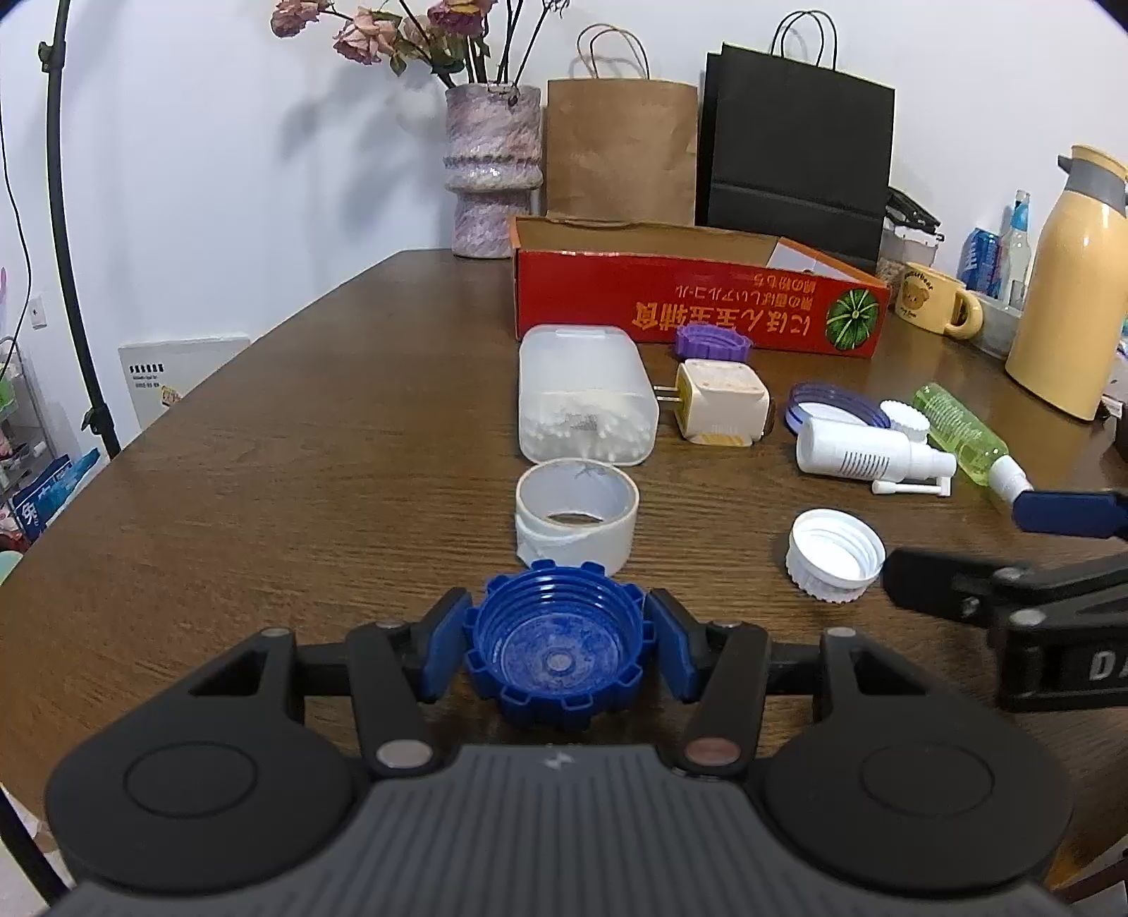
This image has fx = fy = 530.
Query: Would a stick that only spans the distance from the camera to the white cap at <902, 415> be long enough to touch the blue ridged cap at <562, 641> from the camera?
Result: yes
Query: Moving straight from the camera at a steady speed, which of the white cap at <902, 415> or the blue ridged cap at <562, 641> would be reached sooner?
Result: the blue ridged cap
Query: Suppose two grippers wait at opposite side edges of the image. Which one, left or right, has the shorter reach to the white cap at <902, 415>?
Result: right
Query: To lose sight of the white cap at <902, 415> as quickly as possible by panning, which way should the camera go, left or right?
Result: left
Query: For a loop over y counting up from 0 in top-left-origin pixel coordinates, which is reached first, the white cap at <902, 415> or the blue ridged cap at <562, 641>?
Result: the white cap
